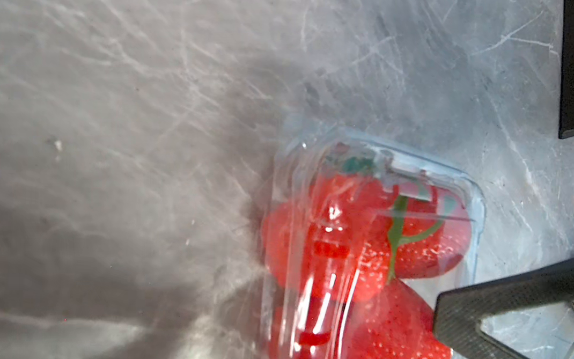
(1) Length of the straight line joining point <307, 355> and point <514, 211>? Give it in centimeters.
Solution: 22.1 cm
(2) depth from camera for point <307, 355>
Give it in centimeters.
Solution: 10.8 cm
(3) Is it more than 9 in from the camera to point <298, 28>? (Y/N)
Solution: N
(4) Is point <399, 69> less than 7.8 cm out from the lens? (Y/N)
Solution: N
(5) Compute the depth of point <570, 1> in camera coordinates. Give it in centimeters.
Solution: 29.5 cm
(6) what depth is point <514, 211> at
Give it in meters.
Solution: 0.259 m
